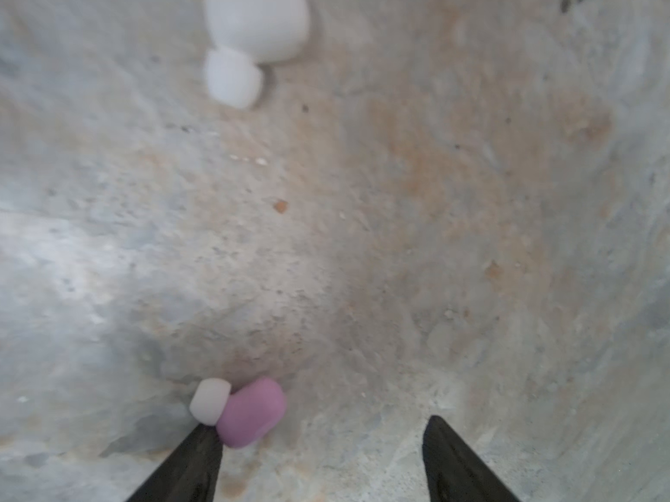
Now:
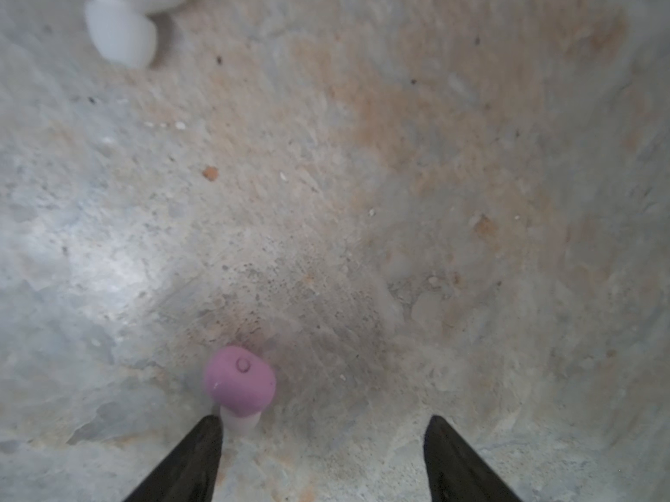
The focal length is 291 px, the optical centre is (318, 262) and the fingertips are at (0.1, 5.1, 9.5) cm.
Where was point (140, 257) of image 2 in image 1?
[203, 278]
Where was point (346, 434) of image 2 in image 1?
[358, 446]
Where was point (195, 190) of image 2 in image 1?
[264, 220]
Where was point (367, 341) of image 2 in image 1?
[388, 363]
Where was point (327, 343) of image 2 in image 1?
[355, 364]
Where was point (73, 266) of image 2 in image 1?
[137, 283]
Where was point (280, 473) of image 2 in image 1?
[296, 483]
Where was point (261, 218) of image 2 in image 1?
[318, 250]
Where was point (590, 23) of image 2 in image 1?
[588, 118]
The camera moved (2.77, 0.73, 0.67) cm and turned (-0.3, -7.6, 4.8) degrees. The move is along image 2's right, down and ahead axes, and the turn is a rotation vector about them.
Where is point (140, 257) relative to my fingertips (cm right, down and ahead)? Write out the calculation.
In image 1: (203, 278)
Lens distortion: small
With the camera's turn undone = (203, 278) rotated by (0.3, 7.6, -4.8) degrees = (247, 283)
Disparity in x = 247 - 140 = 107 px
Pixels from centre = 247 - 318 = -71 px
Depth = (focal length * move right - pixels from centre * move ahead) / disparity = (291 * 2.77 - (-71) * 0.67) / 107 = (806.07 - (-47.57)) / 107 = 853.64 / 107 = 8.0 cm
Right of the camera = (x - centre x) * depth / focal length = (140 - 318) * 8.0 / 291 = -4.9 cm
Down from the camera = (y - centre y) * depth / focal length = (257 - 262) * 8.0 / 291 = -0.1 cm
Offset = (right, down, depth) - fingertips = (-4.9, -0.1, 8.0) - (0.1, 5.1, 9.5) = (-5.0, -5.2, -1.5) cm
Would closing now pinch that exact spot? no
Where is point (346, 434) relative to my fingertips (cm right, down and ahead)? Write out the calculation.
In image 1: (358, 446)
Lens distortion: small
With the camera's turn undone = (358, 446) rotated by (0.3, 7.6, -4.8) degrees = (414, 444)
Disparity in x = 414 - 346 = 68 px
Pixels from centre = 414 - 318 = 96 px
Depth = (focal length * move right - pixels from centre * move ahead) / disparity = (291 * 2.77 - 96 * 0.67) / 68 = (806.07 - 64.32) / 68 = 741.75 / 68 = 10.9 cm
Right of the camera ≈ 1.0 cm
Down from the camera ≈ 6.0 cm
Offset = (right, down, depth) - fingertips = (1.0, 6.0, 10.9) - (0.1, 5.1, 9.5) = (0.9, 0.9, 1.4) cm
Would closing now pinch that exact spot? maybe
